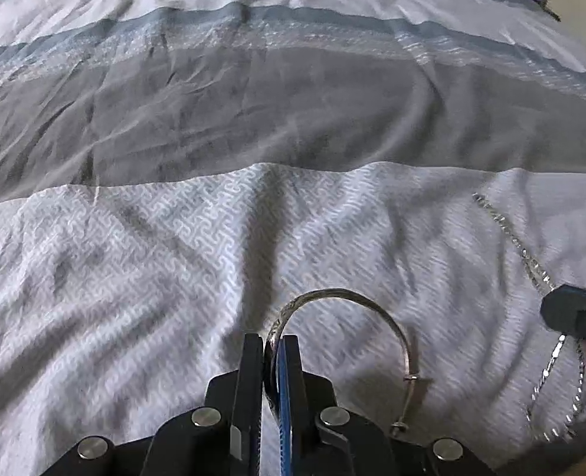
Q: What is the depth value of the spot at (379, 377)?
A: 0.147 m
Q: Depth reading at the spot at (491, 253)?
A: 0.195 m
Q: Depth check: which is nearer the camera, the spot at (458, 377) or the spot at (407, 118)?
A: the spot at (458, 377)
Q: Which is the far one, the spot at (52, 41) or the spot at (412, 353)?
A: the spot at (52, 41)
Q: how far away is the spot at (345, 252) from the camera in this shot
A: 0.181 m
